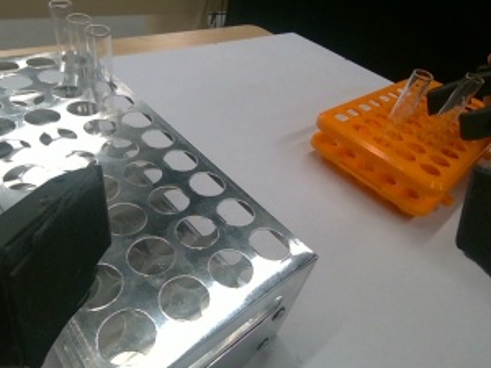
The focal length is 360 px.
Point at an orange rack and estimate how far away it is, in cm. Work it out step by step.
Pixel: (409, 159)
Opposite edges: (343, 104), (458, 181)
Size in the image = sqrt((458 - 343)^2 + (181 - 104)^2) = 138 px
True size: about 12.6 cm
Distance from the camera = focal length * true size / size in the image = 360 * 12.6 / 138 = 32.9 cm
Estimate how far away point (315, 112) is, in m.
0.438
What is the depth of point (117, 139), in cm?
20.0
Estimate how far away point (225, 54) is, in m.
0.527
